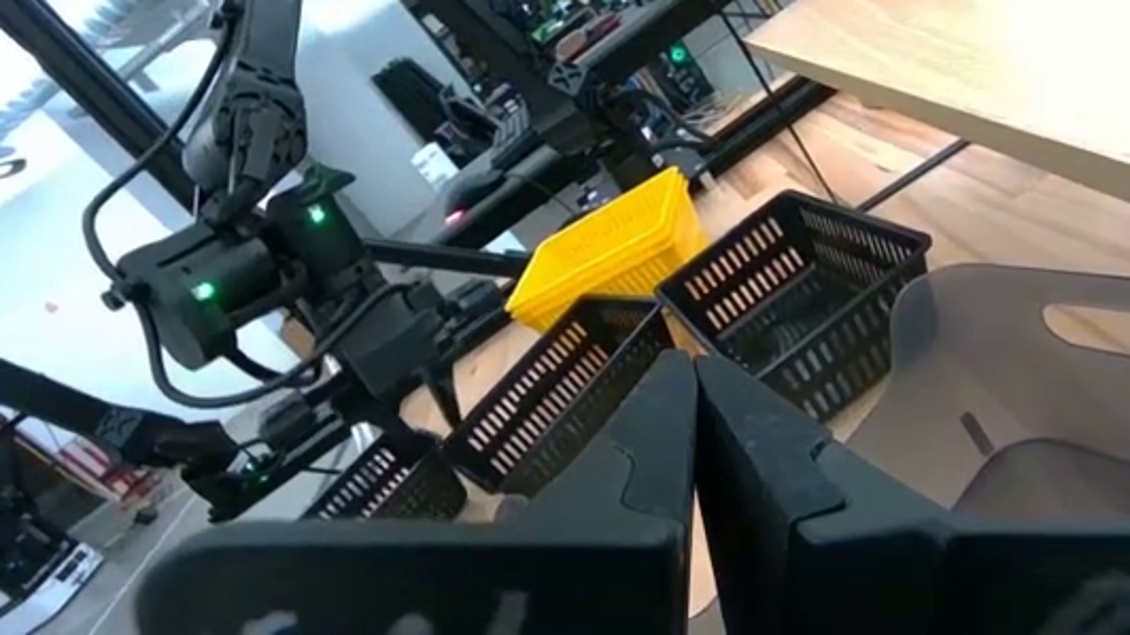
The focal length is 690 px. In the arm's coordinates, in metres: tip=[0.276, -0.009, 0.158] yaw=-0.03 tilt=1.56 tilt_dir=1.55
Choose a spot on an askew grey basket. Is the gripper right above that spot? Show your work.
Askew grey basket: at (1107, 400)
Where the gripper would land: (778, 481)
Offset right in the image ≈ 0.082 m
Offset up in the image ≈ 0.099 m
Image right, in the arm's axes = (cos(yaw), sin(yaw)) = (cos(-0.03), sin(-0.03)) = (1.000, -0.030)
Image up, in the arm's axes = (-sin(yaw), cos(yaw)) = (0.030, 1.000)
Move = offset right · image right + offset up · image up = 0.082 · (1.000, -0.030) + 0.099 · (0.030, 1.000) = (0.085, 0.097) m
Target = tip + move = (0.276, -0.009) + (0.085, 0.097) = (0.361, 0.088) m
Length of the move = √(0.085² + 0.097²) = 0.129 m
Lined up (within 0.02 m)? 0.129 ≥ 0.02, so no
